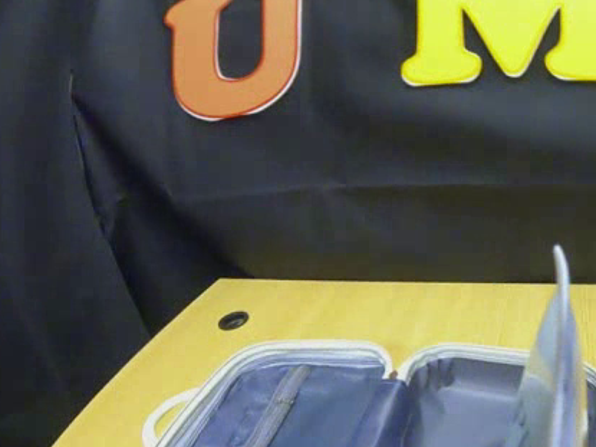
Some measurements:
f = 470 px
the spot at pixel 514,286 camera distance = 63 cm
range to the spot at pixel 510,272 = 64 cm
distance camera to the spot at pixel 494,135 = 57 cm
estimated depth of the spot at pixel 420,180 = 65 cm
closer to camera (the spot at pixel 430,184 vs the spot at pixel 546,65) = the spot at pixel 546,65
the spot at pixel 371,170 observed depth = 68 cm
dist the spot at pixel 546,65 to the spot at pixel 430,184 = 25 cm
